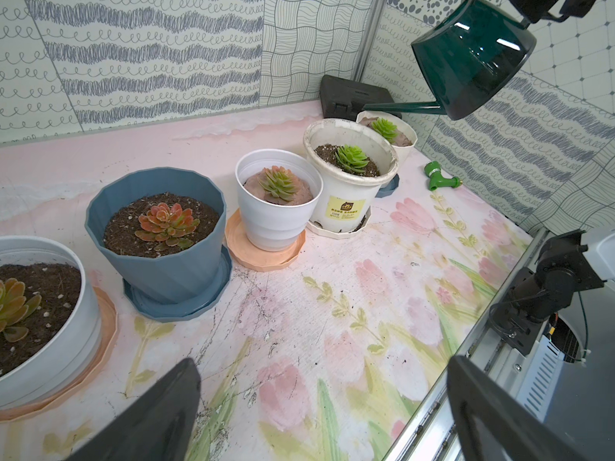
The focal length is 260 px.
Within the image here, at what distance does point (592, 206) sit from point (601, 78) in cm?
25.9

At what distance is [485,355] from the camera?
40.2cm

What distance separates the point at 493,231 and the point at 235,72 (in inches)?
29.23

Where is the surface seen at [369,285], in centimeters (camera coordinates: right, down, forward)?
(10.8, 8.8, 44.4)

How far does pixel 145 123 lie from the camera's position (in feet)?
2.03

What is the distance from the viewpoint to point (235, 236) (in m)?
0.44

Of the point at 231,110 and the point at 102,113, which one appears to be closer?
the point at 102,113

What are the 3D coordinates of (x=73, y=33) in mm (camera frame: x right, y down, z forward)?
(-399, -316, 461)

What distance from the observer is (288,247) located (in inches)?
17.48

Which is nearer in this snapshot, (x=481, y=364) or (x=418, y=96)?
(x=481, y=364)

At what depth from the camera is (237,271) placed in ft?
1.36

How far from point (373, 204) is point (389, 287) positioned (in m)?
0.20

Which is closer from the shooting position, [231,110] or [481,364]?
[481,364]

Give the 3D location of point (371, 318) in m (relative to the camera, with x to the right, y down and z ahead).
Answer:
(0.101, 0.130, 0.407)

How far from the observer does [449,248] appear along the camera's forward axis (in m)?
0.54

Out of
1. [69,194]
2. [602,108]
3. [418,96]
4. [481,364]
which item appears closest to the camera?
[481,364]

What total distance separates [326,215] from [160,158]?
0.35 m

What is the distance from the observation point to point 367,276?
45.4 cm

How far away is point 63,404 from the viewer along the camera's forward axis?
0.29 meters

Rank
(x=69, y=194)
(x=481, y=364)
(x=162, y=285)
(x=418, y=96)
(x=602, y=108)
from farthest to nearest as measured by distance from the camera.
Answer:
(x=418, y=96) > (x=602, y=108) > (x=69, y=194) > (x=481, y=364) > (x=162, y=285)

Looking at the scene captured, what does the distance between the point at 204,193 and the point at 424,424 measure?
1.328 ft

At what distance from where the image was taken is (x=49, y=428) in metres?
0.28

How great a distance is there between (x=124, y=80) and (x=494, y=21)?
2.285 ft
